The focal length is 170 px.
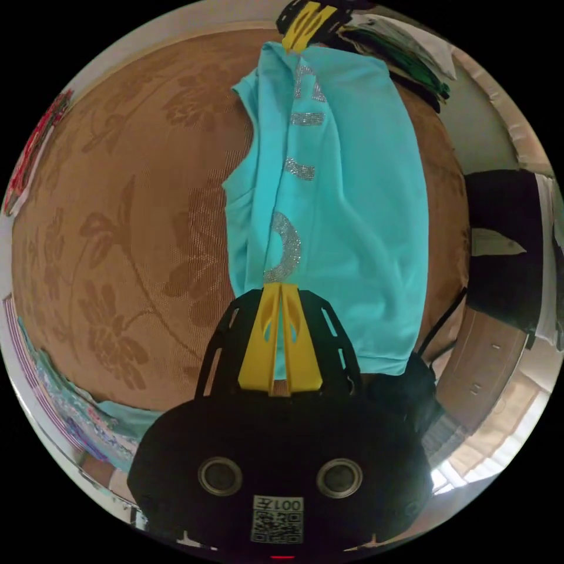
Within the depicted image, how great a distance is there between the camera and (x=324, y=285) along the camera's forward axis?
181 mm

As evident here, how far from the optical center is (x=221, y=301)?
0.192m

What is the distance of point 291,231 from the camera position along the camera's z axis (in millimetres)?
170

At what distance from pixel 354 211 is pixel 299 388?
0.179 meters

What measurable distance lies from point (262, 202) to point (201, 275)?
0.109 m

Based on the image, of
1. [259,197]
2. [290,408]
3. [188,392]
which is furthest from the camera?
[188,392]

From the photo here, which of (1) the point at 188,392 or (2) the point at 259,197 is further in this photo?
(1) the point at 188,392

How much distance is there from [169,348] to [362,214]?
0.309 metres

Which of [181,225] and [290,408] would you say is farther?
[181,225]

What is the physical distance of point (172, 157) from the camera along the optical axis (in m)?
0.143

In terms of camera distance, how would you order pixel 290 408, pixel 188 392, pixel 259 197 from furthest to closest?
pixel 188 392
pixel 259 197
pixel 290 408

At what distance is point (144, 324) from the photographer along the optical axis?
0.599 feet

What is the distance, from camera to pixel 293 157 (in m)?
0.150

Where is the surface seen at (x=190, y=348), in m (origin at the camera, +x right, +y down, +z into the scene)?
(-0.131, 0.084, 0.199)

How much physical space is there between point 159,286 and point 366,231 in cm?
25.9

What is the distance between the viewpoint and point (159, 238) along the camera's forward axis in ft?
0.542

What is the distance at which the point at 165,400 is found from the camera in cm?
20.6

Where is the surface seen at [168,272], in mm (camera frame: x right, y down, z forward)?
(-145, -19, 176)

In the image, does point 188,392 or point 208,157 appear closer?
point 208,157

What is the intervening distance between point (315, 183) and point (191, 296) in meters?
0.198

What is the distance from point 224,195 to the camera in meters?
0.168

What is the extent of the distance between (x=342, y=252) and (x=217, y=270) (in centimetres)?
14.5

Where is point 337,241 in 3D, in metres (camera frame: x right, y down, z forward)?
(0.058, -0.051, 0.173)
